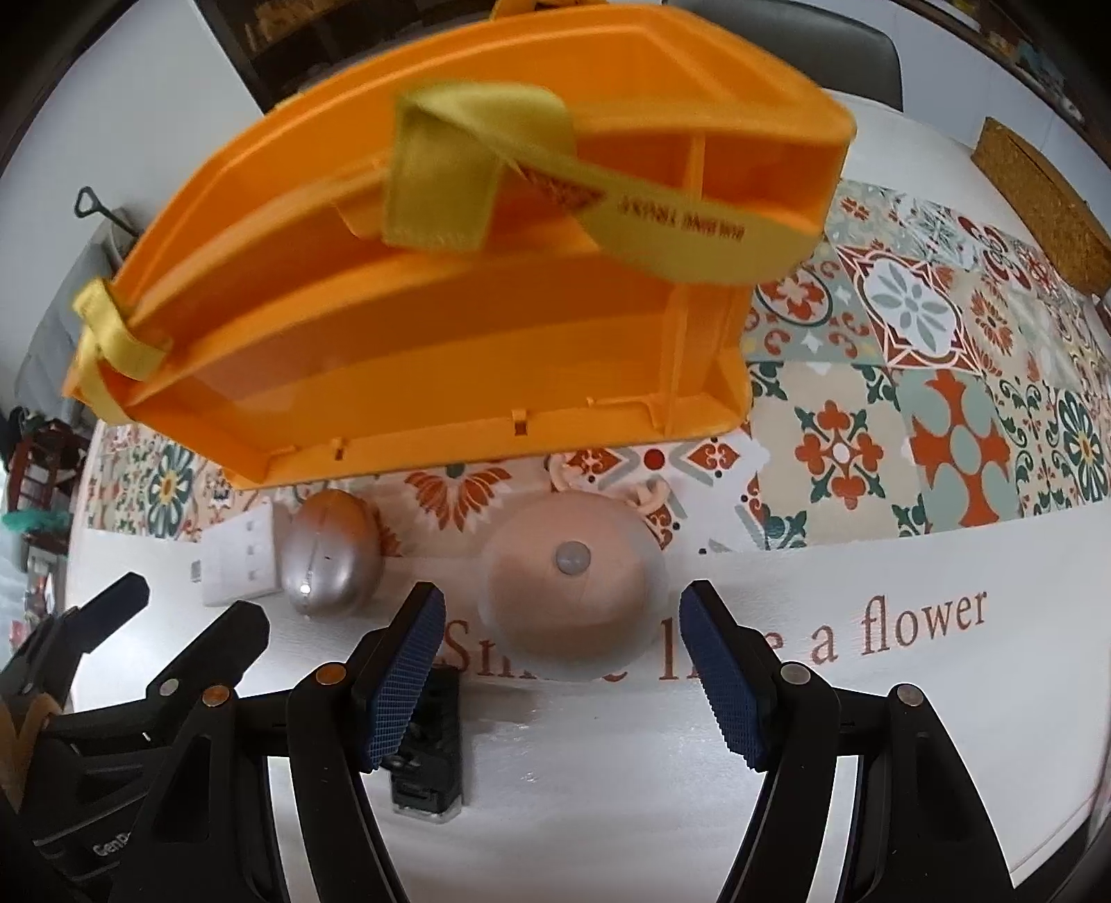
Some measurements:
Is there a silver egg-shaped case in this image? Yes.
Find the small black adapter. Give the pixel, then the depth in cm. (431, 749), 14.1 cm
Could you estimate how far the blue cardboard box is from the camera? I don't see a blue cardboard box.
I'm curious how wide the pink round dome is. About 6.8 cm.
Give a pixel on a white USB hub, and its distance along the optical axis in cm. (235, 556), 18.9 cm
